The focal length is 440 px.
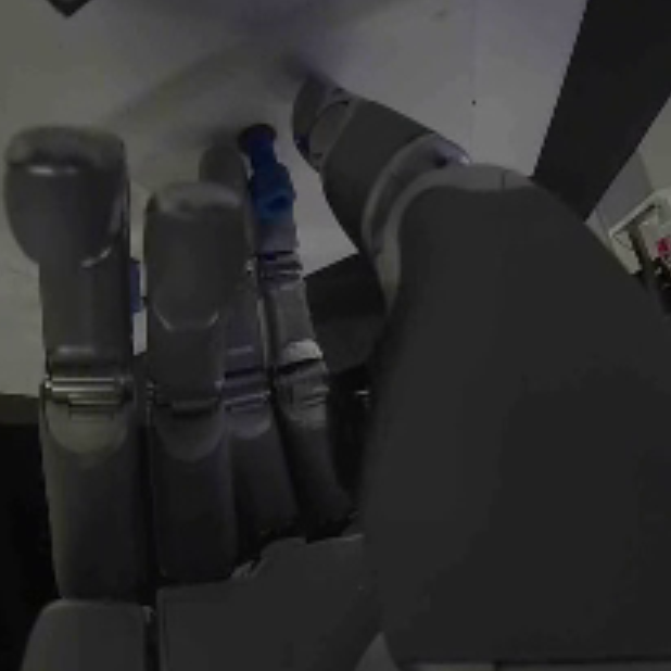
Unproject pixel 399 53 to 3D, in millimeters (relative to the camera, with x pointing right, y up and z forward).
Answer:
(17, 64, 113)

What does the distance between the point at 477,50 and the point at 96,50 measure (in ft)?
0.38

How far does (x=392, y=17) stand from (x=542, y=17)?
62mm

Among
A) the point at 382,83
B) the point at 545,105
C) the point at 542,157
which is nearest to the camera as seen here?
the point at 382,83

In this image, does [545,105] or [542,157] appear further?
[542,157]

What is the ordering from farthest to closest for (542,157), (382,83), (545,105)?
(542,157) > (545,105) > (382,83)

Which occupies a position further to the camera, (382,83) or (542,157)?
(542,157)

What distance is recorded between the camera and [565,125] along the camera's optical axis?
196 mm

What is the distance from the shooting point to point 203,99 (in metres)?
0.11

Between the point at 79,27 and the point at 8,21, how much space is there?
0.02m

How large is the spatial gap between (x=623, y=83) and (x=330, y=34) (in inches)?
6.61

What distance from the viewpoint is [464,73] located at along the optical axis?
130 mm

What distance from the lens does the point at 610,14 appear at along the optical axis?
0.13 metres

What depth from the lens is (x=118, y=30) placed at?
0.282 ft

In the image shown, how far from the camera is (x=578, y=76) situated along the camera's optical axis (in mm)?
159

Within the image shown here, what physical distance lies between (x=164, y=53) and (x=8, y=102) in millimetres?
43

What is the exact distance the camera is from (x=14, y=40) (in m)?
0.07

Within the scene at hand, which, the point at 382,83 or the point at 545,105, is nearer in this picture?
the point at 382,83

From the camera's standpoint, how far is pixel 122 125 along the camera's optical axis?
110 millimetres

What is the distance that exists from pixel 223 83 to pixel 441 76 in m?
0.07

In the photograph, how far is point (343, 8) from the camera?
9.5 centimetres

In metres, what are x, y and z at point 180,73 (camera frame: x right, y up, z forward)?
(-0.041, 0.053, 0.102)

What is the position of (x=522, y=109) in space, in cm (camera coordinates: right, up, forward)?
(8.2, 7.9, 17.0)
